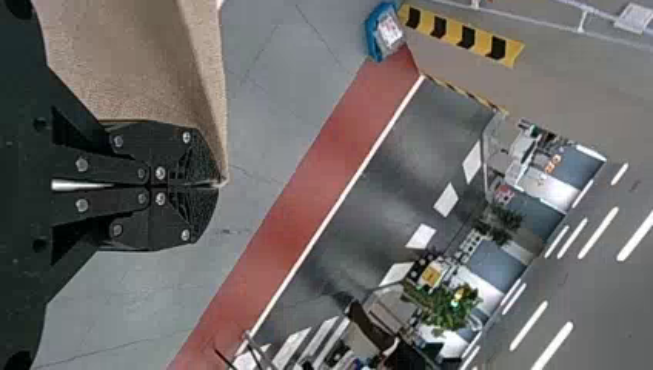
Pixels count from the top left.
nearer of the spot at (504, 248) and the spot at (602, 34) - The spot at (602, 34).
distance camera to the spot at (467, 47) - 1.97 m.
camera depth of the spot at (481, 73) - 2.17 m.
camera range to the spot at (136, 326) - 1.90 m.
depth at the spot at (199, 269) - 2.06 m.
